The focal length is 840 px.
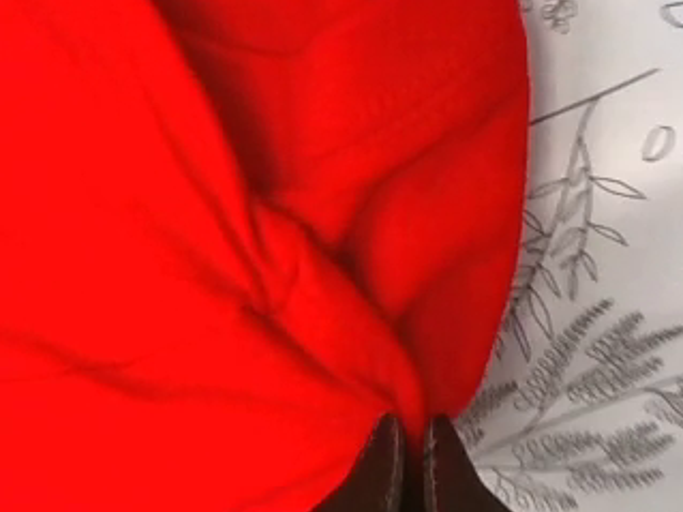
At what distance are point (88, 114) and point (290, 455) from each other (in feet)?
0.260

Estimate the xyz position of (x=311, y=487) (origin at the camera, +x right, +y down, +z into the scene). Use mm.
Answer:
(-6, 49, 177)

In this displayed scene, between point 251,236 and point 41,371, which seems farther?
point 41,371

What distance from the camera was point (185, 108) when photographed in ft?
0.531

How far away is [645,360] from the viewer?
0.147 metres

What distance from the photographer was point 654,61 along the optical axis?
5.30 inches

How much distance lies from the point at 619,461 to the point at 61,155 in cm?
12.7

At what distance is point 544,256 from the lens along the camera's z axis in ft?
0.494

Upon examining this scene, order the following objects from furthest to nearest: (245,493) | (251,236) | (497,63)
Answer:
(245,493) > (251,236) > (497,63)

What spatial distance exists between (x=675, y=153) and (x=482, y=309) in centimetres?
4.3

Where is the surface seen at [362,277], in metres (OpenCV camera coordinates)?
(0.004, 0.004, 0.158)

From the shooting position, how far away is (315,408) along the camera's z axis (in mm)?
171

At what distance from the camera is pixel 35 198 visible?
7.18 inches

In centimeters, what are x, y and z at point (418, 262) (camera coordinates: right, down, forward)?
(1.4, 0.1, 15.3)

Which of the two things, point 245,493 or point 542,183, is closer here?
point 542,183

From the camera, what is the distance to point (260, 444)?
179 millimetres

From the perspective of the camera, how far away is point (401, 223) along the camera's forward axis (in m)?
0.153

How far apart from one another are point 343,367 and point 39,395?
0.080 m

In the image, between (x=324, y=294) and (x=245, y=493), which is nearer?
(x=324, y=294)

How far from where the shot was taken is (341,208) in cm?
15.6

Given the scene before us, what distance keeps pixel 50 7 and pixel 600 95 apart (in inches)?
4.15

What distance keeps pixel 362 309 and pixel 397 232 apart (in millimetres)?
16

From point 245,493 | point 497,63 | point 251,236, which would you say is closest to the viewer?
point 497,63
